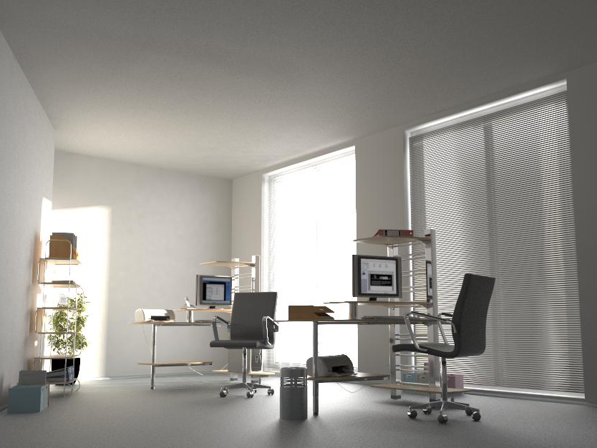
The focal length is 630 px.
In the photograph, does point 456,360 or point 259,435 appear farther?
point 456,360

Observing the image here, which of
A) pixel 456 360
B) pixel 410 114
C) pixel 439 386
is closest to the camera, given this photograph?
pixel 439 386

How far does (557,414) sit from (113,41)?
15.1 feet

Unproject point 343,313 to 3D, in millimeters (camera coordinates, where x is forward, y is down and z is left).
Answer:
(8086, 1151, -574)

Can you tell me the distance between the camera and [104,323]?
8539 millimetres

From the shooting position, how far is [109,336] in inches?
337

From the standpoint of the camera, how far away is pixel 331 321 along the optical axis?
4977mm

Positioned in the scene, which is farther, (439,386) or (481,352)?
(439,386)

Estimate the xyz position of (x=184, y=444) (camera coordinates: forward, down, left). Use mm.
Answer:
(3665, 1281, 662)

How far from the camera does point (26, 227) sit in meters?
6.20

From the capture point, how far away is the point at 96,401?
5.85 metres

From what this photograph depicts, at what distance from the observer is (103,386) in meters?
7.33

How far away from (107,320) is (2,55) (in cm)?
430

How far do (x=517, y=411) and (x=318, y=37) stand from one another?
134 inches

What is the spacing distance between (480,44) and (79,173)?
5608mm

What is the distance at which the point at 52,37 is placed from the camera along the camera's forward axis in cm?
521

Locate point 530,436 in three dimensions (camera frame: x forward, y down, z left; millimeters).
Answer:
(3817, 1306, -1420)

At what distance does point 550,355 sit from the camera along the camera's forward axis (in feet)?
18.7

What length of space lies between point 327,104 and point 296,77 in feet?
2.55

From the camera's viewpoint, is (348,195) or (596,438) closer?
(596,438)

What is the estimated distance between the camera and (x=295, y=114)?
7.03 m

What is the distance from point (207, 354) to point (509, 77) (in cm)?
586

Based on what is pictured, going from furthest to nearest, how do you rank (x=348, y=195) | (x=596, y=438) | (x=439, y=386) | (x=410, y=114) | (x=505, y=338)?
(x=348, y=195)
(x=410, y=114)
(x=505, y=338)
(x=439, y=386)
(x=596, y=438)
